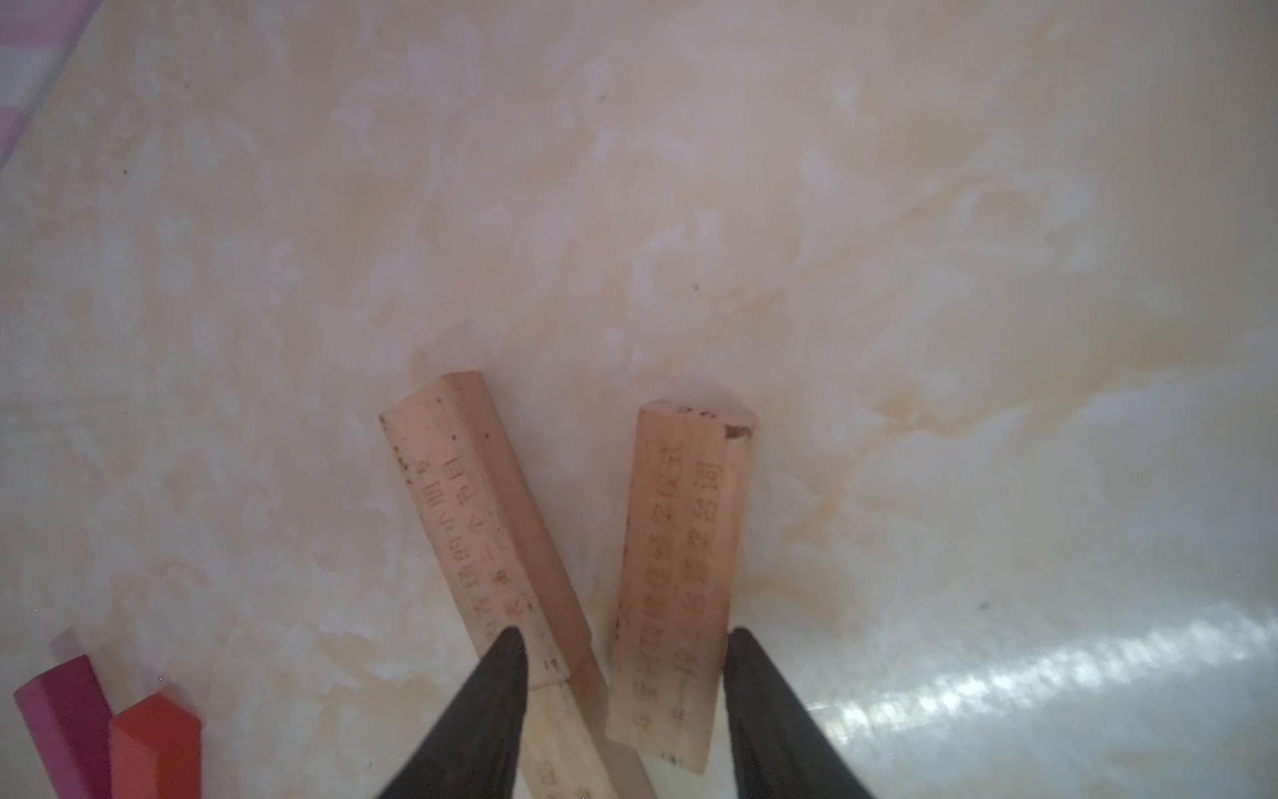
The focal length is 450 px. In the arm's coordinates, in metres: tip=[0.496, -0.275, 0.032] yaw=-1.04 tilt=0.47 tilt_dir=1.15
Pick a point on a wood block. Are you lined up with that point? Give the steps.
Wood block: pixel (694, 445)
Going straight down, the gripper lands at: (627, 646)
Error right in the image ≈ 0.014 m
Error up in the image ≈ 0.042 m
Image right, in the arm's axes = (cos(yaw), sin(yaw)) = (cos(-1.04), sin(-1.04)) = (0.506, -0.862)
Image up, in the arm's axes = (-sin(yaw), cos(yaw)) = (0.862, 0.506)
Move = error right × image right + error up × image up = 0.014 × (0.506, -0.862) + 0.042 × (0.862, 0.506) = (0.043, 0.009) m
Goal = tip + move = (0.496, -0.275) + (0.043, 0.009) = (0.539, -0.266) m
Distance to move = √(0.043² + 0.009²) = 0.044 m
Lined up (within 0.02 m)? 0.044 ≥ 0.02, so no
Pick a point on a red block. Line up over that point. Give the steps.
Red block: pixel (153, 730)
Going straight down, the gripper lands at: (627, 646)
Error right in the image ≈ -0.197 m
Error up in the image ≈ -0.078 m
Image right, in the arm's axes = (cos(yaw), sin(yaw)) = (cos(-1.04), sin(-1.04)) = (0.506, -0.862)
Image up, in the arm's axes = (-sin(yaw), cos(yaw)) = (0.862, 0.506)
Move = error right × image right + error up × image up = -0.197 × (0.506, -0.862) + (-0.078) × (0.862, 0.506) = (-0.167, 0.130) m
Goal = tip + move = (0.496, -0.275) + (-0.167, 0.130) = (0.329, -0.145) m
Distance to move = √((-0.167)² + 0.130²) = 0.212 m
Lined up already (within 0.02 m)? 0.212 ≥ 0.02, so no
